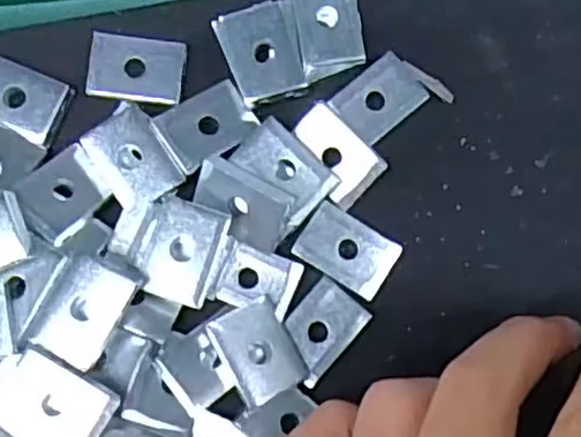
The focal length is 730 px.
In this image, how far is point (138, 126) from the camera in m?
0.216

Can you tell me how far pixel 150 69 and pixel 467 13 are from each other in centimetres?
10.1

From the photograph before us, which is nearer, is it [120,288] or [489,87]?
[120,288]

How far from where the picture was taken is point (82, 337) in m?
0.196

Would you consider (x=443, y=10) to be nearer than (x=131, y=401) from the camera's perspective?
No

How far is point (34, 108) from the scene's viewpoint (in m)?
0.222

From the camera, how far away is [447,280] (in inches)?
8.80

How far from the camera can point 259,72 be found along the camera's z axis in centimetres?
21.9

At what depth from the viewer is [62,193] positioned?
216 millimetres

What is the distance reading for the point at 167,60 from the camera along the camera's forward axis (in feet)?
0.733

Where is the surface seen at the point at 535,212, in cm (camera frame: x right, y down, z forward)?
(7.6, -0.2, 22.6)

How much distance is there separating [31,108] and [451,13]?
13.3 centimetres

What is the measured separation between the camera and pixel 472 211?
0.742 feet

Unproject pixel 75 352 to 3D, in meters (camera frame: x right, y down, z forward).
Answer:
(-0.057, 0.035, 0.195)

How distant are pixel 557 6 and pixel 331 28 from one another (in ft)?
0.245

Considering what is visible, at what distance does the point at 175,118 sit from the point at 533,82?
0.112 meters

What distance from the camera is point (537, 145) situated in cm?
22.9

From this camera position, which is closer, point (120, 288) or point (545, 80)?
point (120, 288)

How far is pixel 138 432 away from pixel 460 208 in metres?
0.116

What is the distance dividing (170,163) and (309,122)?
1.68 inches

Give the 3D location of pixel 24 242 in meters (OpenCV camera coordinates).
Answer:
(-0.071, 0.007, 0.198)
